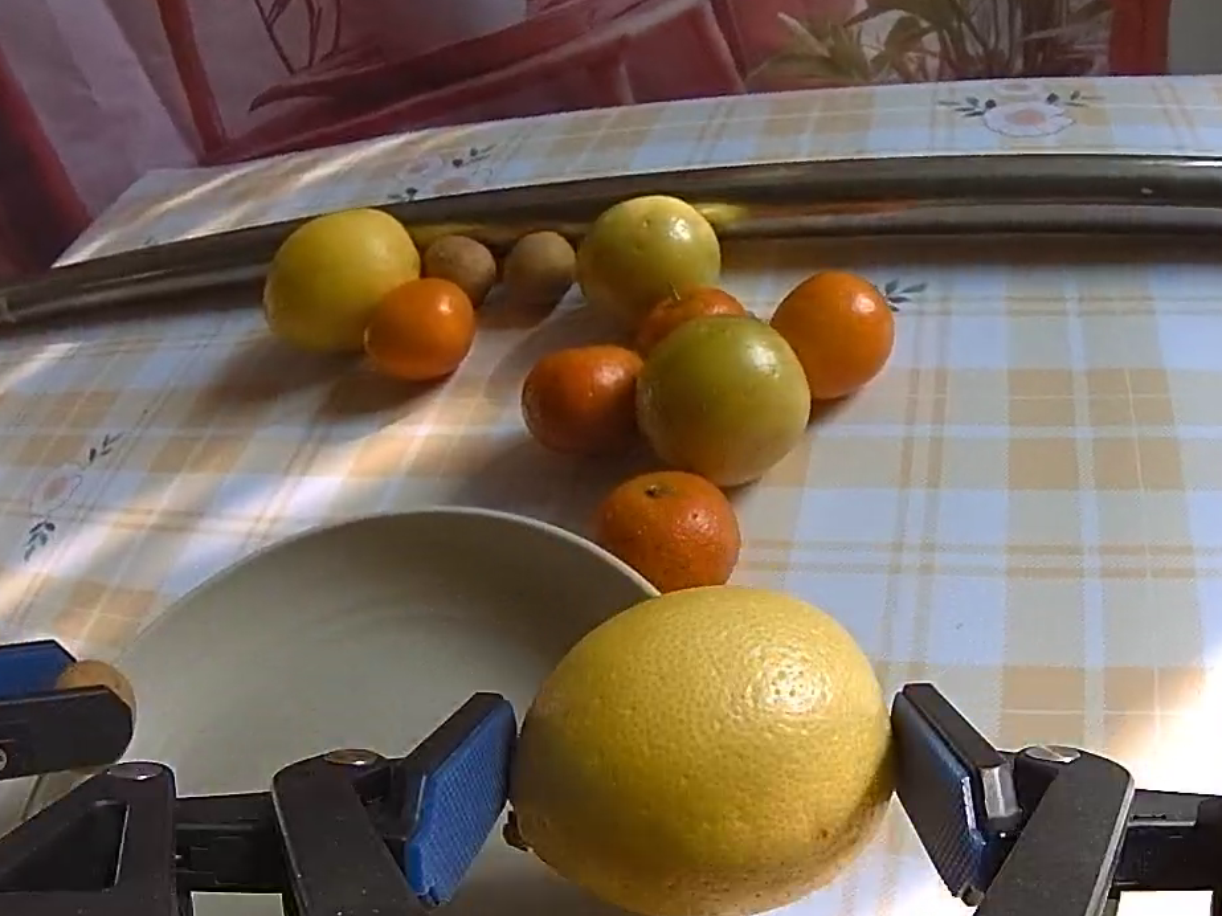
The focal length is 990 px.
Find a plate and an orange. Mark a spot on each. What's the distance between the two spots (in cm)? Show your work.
Plate: pixel (347, 636), depth ≈ 25.8 cm
Orange: pixel (670, 528), depth ≈ 23.6 cm
Offset across the image ≈ 9.5 cm
Depth offset = 25.8 − 23.6 = 2.2 cm
Distance = √(offset across the image² + depth offset²) = √(9.5² + 2.2²) = 9.8 cm
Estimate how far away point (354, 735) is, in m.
0.24
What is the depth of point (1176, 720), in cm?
20.1
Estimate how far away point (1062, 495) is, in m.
0.25
